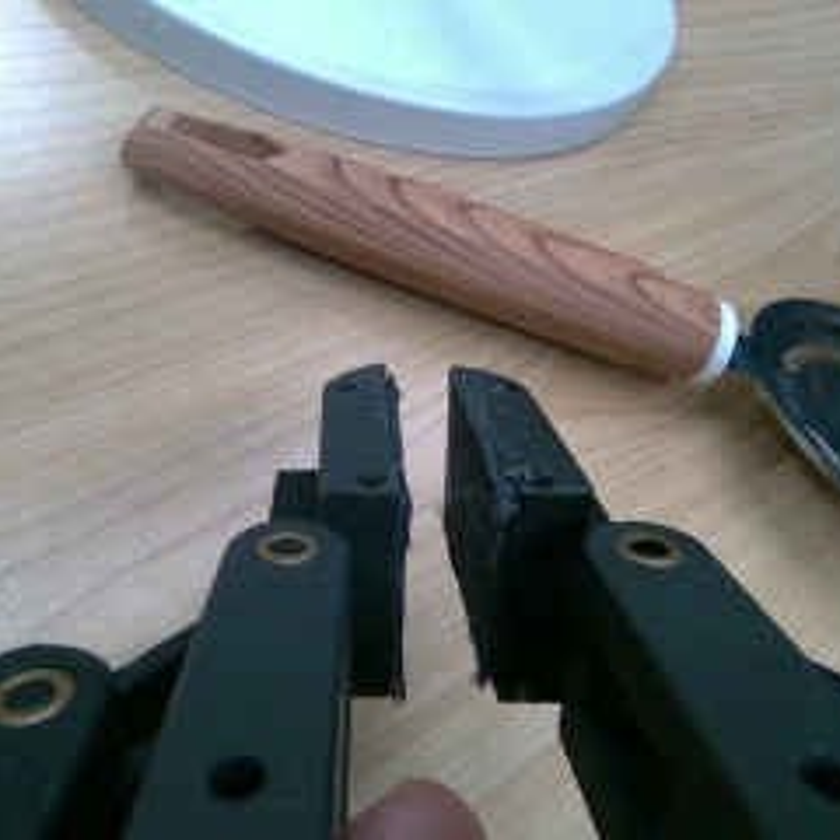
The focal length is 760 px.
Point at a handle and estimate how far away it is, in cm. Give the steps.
Pixel: (390, 225)
Opposite edges: (131, 134), (731, 350)
Apparent size = sqrt((731 - 131)**2 + (350 - 134)**2) = 638 px
True size ~ 12.1 cm
Distance = focal length * true size / apparent size = 760 * 12.1 / 638 = 14.4 cm
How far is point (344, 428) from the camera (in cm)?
8.4
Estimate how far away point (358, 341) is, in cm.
14.4
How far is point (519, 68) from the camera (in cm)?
19.4
